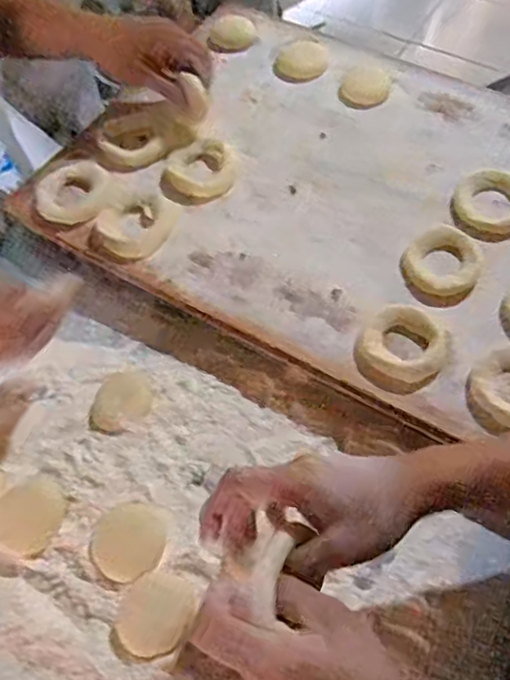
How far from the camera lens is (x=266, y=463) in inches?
22.41

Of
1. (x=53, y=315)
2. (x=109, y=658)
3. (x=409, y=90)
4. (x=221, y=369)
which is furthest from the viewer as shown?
(x=409, y=90)

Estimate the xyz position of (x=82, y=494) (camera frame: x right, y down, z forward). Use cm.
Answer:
(-14.2, 12.8, 55.5)

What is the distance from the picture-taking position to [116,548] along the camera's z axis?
0.528 meters

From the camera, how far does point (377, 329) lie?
0.560m

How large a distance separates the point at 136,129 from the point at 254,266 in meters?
0.225

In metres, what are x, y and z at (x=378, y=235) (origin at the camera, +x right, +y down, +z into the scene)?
(0.127, -0.108, 0.625)

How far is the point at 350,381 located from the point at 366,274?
0.114 meters

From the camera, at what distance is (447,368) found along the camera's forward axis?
53.1 cm

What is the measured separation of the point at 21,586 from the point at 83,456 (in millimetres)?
108

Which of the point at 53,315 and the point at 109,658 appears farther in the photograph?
the point at 53,315

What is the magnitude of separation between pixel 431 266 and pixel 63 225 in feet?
1.270

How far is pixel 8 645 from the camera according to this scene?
0.518 metres

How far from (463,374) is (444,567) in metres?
0.159

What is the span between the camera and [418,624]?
48.0cm

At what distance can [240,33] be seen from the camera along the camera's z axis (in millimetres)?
793

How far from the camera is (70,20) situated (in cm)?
67.4

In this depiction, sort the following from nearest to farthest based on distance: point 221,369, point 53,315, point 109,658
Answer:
point 109,658 → point 53,315 → point 221,369

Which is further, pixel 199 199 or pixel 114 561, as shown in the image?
pixel 199 199

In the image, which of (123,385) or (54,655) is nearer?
(54,655)

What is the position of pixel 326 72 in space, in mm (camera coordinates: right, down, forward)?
(90, -335, 755)

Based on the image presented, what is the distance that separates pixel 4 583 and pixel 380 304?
1.279 ft

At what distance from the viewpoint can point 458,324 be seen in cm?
54.9
